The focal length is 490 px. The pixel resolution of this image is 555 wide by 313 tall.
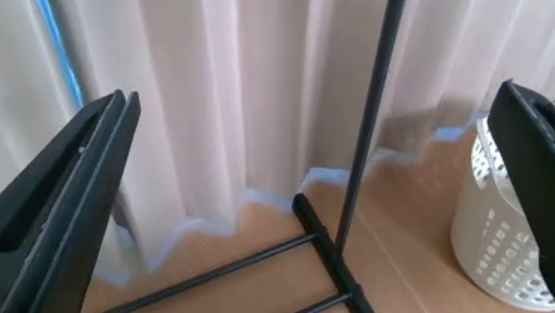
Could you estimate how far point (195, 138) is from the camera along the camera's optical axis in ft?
3.240

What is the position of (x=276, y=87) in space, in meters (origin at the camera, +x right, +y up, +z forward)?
(-0.004, 0.143, 1.008)

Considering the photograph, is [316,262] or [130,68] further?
[316,262]

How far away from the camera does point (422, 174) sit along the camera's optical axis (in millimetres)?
1395

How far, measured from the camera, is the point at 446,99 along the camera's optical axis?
132.5 centimetres

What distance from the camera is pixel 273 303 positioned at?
3.695 feet

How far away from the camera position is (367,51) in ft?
3.391

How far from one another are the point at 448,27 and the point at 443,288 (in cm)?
59.9

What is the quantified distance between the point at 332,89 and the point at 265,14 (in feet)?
1.027

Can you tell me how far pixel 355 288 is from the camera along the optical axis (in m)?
1.116

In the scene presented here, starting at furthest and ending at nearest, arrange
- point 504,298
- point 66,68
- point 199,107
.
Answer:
point 504,298 > point 199,107 > point 66,68

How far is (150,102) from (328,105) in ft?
1.497

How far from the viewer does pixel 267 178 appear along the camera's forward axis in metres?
1.245

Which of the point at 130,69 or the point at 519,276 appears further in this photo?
the point at 519,276

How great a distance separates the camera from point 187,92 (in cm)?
88.8

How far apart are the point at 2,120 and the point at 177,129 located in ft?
1.007

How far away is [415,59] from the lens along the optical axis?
1.137 metres

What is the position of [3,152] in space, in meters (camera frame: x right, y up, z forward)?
(-0.472, 0.008, 0.840)

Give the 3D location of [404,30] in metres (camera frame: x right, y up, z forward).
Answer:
(0.267, 0.265, 1.016)

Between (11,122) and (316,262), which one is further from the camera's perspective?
(316,262)

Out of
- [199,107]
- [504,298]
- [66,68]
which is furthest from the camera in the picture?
[504,298]

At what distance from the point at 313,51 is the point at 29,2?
1.676 ft
